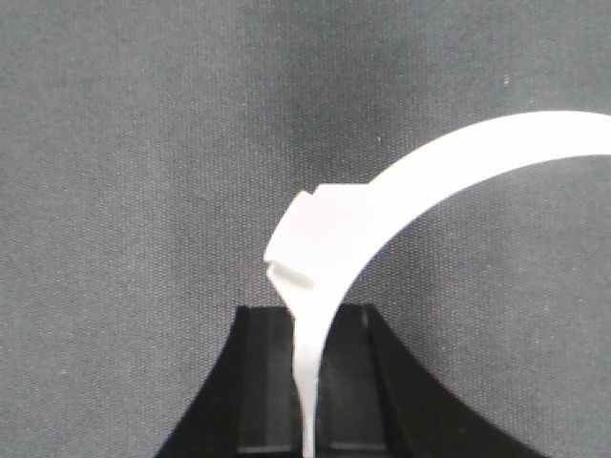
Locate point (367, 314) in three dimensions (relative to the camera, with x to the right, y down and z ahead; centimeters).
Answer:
(1.4, 2.3, 10.7)

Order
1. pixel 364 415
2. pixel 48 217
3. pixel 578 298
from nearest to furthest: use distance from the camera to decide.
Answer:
1. pixel 364 415
2. pixel 578 298
3. pixel 48 217

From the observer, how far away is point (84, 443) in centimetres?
25.8

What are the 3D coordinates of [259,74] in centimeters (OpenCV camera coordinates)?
(-2.4, -7.5, 25.4)

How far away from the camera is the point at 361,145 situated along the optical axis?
24.8 centimetres

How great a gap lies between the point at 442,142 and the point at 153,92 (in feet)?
0.659

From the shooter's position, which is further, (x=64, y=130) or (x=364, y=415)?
(x=64, y=130)

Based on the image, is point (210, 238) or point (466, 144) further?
point (210, 238)

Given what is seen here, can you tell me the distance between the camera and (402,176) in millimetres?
99

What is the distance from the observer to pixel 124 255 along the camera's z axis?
259 millimetres

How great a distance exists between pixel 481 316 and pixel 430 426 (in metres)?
0.183

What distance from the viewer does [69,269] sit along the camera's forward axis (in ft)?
0.861

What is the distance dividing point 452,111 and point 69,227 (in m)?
0.215

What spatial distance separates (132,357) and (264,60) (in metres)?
0.176

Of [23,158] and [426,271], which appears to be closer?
[426,271]

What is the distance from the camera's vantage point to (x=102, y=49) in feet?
0.863

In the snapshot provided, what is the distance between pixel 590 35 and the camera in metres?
0.237

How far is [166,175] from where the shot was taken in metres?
0.258

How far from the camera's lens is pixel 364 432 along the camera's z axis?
8.3cm

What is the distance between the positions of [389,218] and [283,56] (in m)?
0.181

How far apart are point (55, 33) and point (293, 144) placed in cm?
14.8

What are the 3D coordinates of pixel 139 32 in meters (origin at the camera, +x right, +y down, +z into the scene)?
(-0.090, -0.100, 0.261)

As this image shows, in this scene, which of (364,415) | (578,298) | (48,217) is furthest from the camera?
(48,217)
